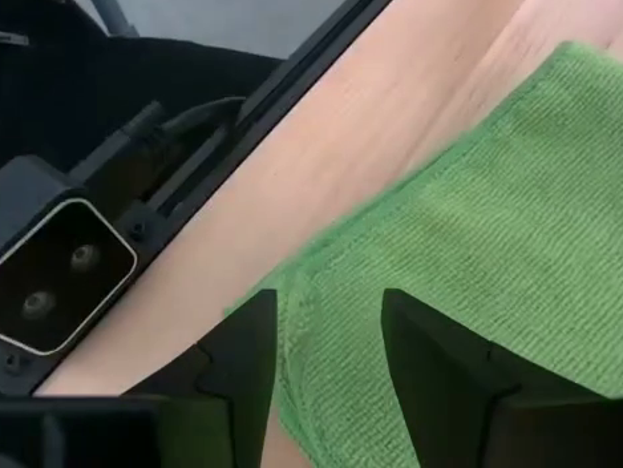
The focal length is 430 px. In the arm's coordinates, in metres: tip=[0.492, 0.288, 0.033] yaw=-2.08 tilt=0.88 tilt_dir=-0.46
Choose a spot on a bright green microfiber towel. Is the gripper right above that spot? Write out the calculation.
Bright green microfiber towel: pixel (547, 234)
Going straight down, the gripper lands at: (333, 345)
Gap right in the picture ≈ 0.081 m
Gap up in the picture ≈ 0.038 m
Picture right, in the arm's axes = (cos(yaw), sin(yaw)) = (cos(-2.08), sin(-2.08)) = (-0.487, -0.873)
Picture up, in the arm's axes = (-sin(yaw), cos(yaw)) = (0.873, -0.487)
Move = gap right × picture right + gap up × picture up = 0.081 × (-0.487, -0.873) + 0.038 × (0.873, -0.487) = (-0.006, -0.089) m
Target = tip + move = (0.492, 0.288) + (-0.006, -0.089) = (0.486, 0.199) m
Distance to move = √((-0.006)² + (-0.089)²) = 0.089 m
Lined up (within 0.02 m)? 0.089 ≥ 0.02, so no
